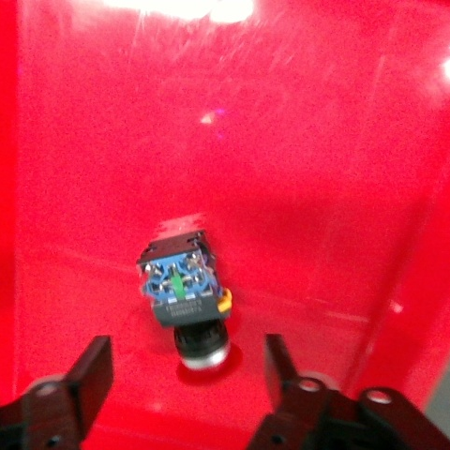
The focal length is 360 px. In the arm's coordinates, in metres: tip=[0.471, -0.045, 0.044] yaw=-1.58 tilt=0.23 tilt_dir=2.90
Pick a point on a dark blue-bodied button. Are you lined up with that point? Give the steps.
Dark blue-bodied button: at (183, 292)
Going straight down, the gripper lands at: (193, 338)
Offset right in the picture ≈ -0.004 m
Offset up in the picture ≈ 0.026 m
Picture right, in the arm's axes = (cos(yaw), sin(yaw)) = (cos(-1.58), sin(-1.58)) = (-0.009, -1.000)
Picture up, in the arm's axes = (-sin(yaw), cos(yaw)) = (1.000, -0.009)
Move = offset right × picture right + offset up × picture up = -0.004 × (-0.009, -1.000) + 0.026 × (1.000, -0.009) = (0.026, 0.004) m
New position = tip + move = (0.471, -0.045) + (0.026, 0.004) = (0.497, -0.041) m
Length of the move = √(0.026² + 0.004²) = 0.026 m
Lined up (within 0.02 m)? 0.026 ≥ 0.02, so no
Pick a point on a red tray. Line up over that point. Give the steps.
Red tray: at (78, 141)
Going straight down, the gripper lands at: (193, 338)
Offset right in the picture ≈ -0.059 m
Offset up in the picture ≈ 0.096 m
Picture right, in the arm's axes = (cos(yaw), sin(yaw)) = (cos(-1.58), sin(-1.58)) = (-0.009, -1.000)
Picture up, in the arm's axes = (-sin(yaw), cos(yaw)) = (1.000, -0.009)
Move = offset right × picture right + offset up × picture up = -0.059 × (-0.009, -1.000) + 0.096 × (1.000, -0.009) = (0.097, 0.058) m
New position = tip + move = (0.471, -0.045) + (0.097, 0.058) = (0.568, 0.013) m
Length of the move = √(0.097² + 0.058²) = 0.113 m
Lined up before moving (within 0.02 m)? 0.113 ≥ 0.02, so no
